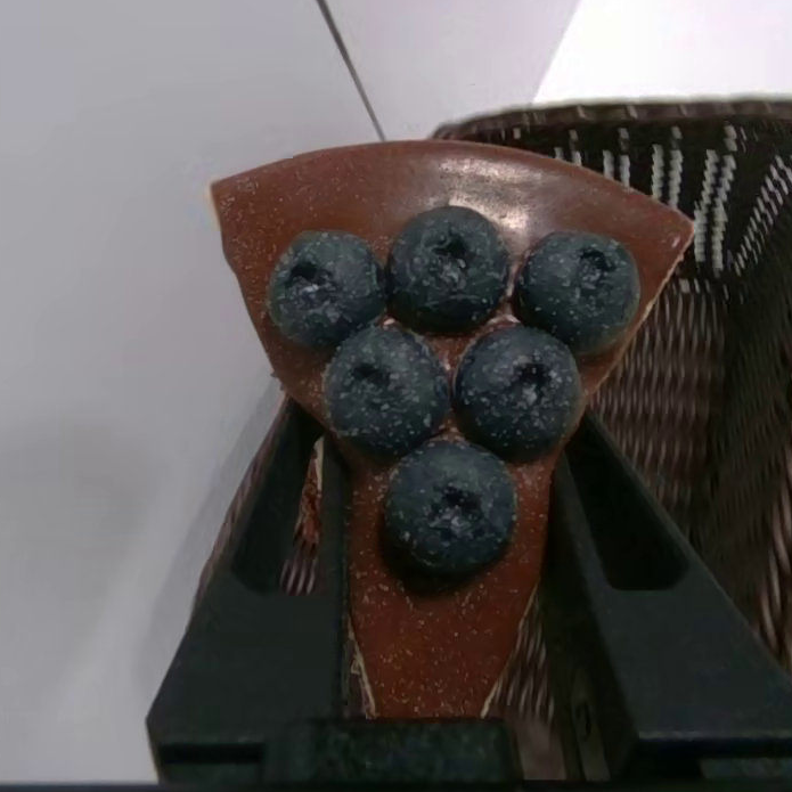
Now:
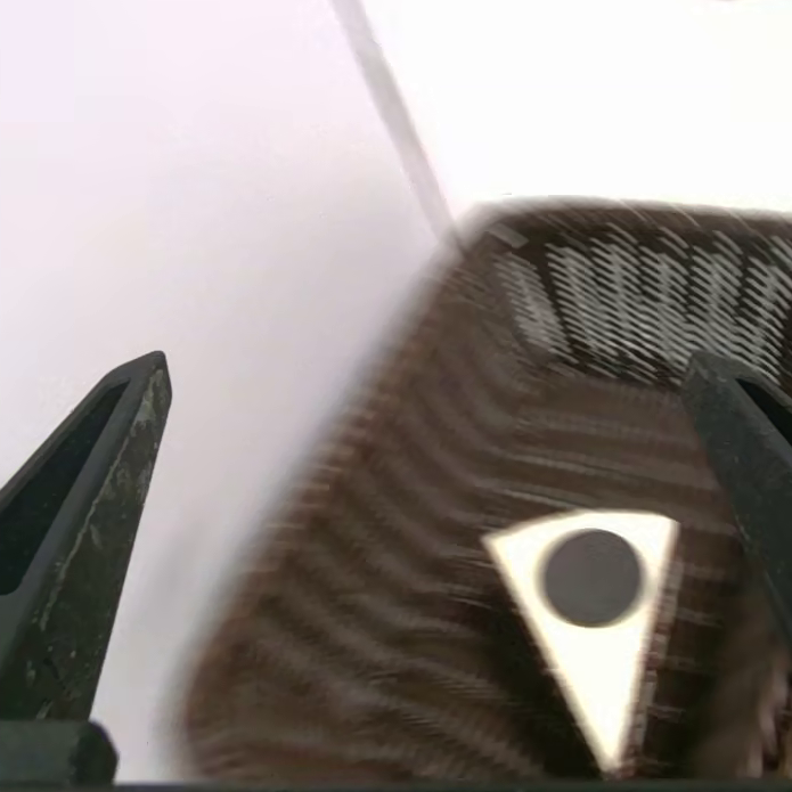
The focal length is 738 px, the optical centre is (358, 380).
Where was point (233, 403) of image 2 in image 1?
[179, 340]
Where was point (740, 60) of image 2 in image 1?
out of view
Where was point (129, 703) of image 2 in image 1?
[105, 649]
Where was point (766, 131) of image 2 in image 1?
[670, 39]
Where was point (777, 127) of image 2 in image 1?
[680, 34]
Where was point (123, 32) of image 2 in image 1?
out of view
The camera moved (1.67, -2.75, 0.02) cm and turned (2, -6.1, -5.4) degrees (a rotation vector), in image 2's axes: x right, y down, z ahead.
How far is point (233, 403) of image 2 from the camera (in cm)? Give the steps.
In image 1: (179, 340)
Lens distortion: small
With the camera's turn undone = (179, 340) rotated by (-2, 6.1, 5.4) degrees = (264, 354)
Shift in y = 354 − 403 = -49 px
Pixels from centre = 354 − 380 = -26 px
Depth = (focal length × move down − pixels from centre × move ahead) / shift = (738 × (-2.75) − (-26) × 0.02) / (-49) = (-2029.5 − (-0.52)) / (-49) = -2028.98 / (-49) = 41.4 cm
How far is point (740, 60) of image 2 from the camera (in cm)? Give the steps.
In image 1: out of view, so can't triangulate
Depth by eye ≈ 50.1 cm
